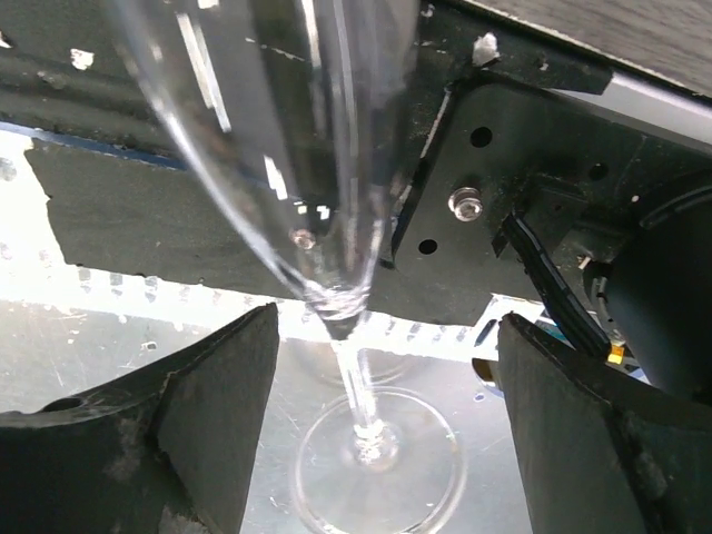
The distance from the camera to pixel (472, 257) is 16cm.
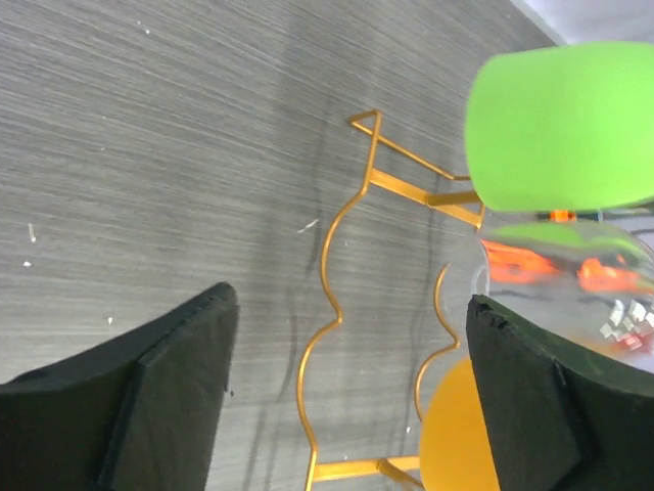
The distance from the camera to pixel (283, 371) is 36cm.
